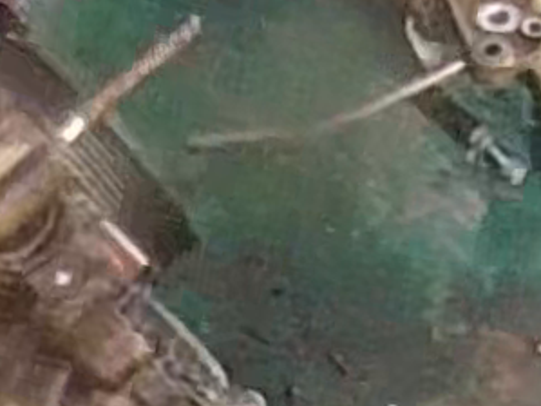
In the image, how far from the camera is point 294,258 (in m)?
0.752

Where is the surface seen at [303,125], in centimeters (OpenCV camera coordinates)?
(2.1, -4.8, 78.0)

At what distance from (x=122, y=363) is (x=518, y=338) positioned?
0.318m

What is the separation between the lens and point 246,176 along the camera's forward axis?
0.772m

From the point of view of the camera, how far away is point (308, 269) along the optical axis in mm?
749

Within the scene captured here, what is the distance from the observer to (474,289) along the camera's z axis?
2.417ft

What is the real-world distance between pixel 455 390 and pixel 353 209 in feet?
0.423

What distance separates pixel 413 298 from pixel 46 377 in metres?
0.321

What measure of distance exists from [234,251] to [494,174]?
6.56 inches

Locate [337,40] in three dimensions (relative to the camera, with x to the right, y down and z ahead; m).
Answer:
(0.043, -0.102, 0.786)

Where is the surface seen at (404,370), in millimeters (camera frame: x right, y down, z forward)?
(79, 98, 721)

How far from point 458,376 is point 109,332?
30.2 cm

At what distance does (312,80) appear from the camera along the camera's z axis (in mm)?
786

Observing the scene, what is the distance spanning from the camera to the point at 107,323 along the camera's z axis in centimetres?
47.3

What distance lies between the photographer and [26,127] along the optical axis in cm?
23.1

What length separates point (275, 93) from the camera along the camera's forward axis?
2.583 ft

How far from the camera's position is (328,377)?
2.370ft

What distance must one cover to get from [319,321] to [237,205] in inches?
3.54
